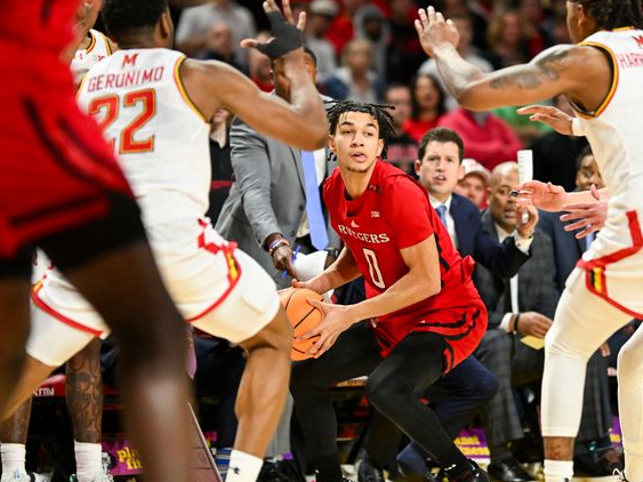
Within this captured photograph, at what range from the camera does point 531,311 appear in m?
15.5

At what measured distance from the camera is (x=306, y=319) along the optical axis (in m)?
10.6

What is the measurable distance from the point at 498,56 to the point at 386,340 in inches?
496

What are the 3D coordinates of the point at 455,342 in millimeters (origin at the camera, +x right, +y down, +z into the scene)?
(649, 491, 11234)

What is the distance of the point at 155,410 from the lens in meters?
5.06

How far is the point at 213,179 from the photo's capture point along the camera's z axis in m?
14.9

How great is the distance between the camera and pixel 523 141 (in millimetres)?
20993

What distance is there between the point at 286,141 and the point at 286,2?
686mm

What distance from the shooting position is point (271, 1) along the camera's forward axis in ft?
26.5

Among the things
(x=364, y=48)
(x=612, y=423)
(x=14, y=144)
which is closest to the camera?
(x=14, y=144)

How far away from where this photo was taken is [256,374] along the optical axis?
8472mm

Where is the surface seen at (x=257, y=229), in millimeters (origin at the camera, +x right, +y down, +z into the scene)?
(-359, -67, 13011)

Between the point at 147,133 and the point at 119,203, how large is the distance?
3.22 m

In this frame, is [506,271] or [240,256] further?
[506,271]

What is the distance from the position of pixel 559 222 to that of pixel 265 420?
7.89m

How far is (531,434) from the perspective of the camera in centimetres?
1557

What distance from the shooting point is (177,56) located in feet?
27.6

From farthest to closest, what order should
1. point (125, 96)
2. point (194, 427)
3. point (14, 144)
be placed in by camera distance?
point (194, 427), point (125, 96), point (14, 144)

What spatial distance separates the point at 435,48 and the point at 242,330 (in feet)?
4.97

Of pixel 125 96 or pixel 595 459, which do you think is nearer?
pixel 125 96

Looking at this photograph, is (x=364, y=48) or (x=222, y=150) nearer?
(x=222, y=150)

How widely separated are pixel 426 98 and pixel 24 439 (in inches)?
330

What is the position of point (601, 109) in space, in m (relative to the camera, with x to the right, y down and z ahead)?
(1.06, -0.50, 8.78)
